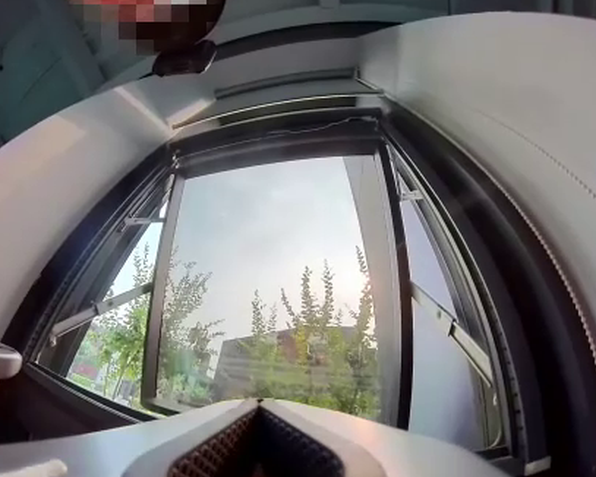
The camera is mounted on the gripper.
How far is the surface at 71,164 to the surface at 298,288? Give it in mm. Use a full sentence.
The surface at 71,164 and the surface at 298,288 are 619 mm apart.

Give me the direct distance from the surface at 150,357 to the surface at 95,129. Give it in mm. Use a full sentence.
Between the surface at 150,357 and the surface at 95,129, the distance is 639 mm.

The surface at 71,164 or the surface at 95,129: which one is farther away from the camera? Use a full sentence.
As for the surface at 71,164 and the surface at 95,129, the farther away is the surface at 95,129.

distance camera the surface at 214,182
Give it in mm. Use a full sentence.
The estimated depth of the surface at 214,182 from the camera is 726 mm.

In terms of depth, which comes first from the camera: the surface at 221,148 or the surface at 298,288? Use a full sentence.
Comparing the surface at 221,148 with the surface at 298,288, the nearer to the camera is the surface at 298,288.

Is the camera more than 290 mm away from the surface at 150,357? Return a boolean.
true

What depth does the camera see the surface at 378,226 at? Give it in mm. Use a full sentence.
The surface at 378,226 appears at a camera distance of 608 mm.

